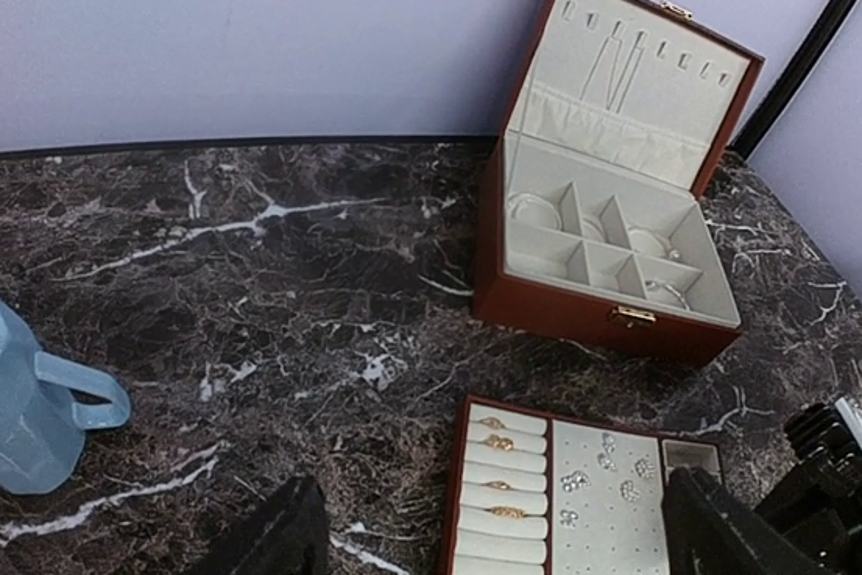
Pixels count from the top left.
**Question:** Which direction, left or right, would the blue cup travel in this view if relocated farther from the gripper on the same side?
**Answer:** Left

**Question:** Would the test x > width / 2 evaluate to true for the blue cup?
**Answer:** No

